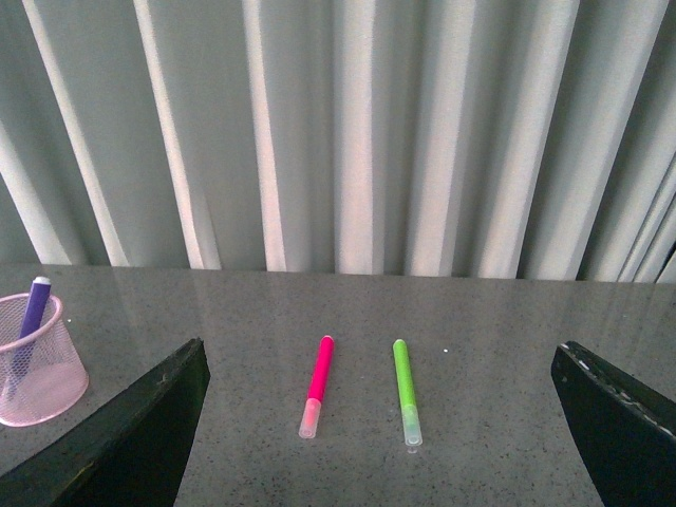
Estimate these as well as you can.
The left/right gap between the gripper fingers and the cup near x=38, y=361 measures 0.284 m to the left.
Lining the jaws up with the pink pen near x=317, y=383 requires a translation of 0.031 m to the left and 0.261 m down.
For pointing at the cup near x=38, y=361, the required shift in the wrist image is down.
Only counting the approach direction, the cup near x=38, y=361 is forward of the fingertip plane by 0.206 m.
